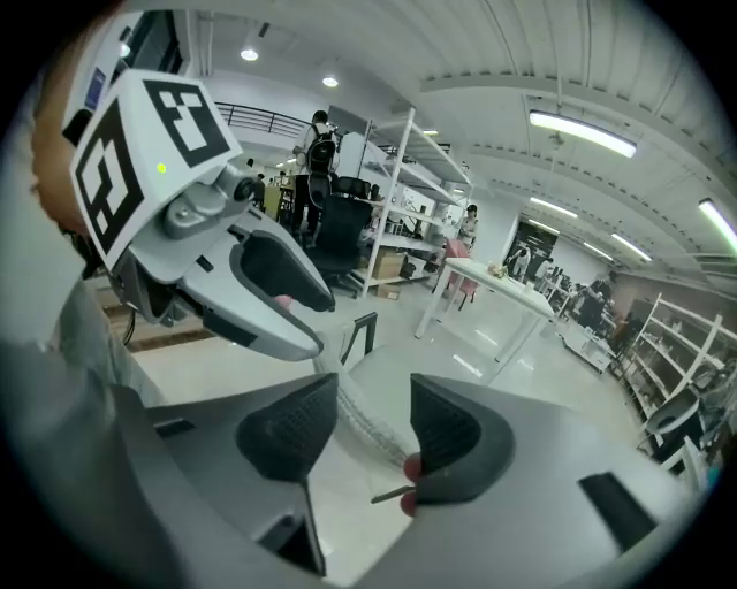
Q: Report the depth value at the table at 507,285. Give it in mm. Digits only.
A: 959
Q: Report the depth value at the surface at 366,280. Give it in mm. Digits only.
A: 1881
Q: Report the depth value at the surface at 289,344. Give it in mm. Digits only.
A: 97
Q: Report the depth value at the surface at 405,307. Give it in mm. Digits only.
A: 1986
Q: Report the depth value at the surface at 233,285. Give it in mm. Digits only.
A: 79
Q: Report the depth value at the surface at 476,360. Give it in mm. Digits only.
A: 1405
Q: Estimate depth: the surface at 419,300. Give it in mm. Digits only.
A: 2231
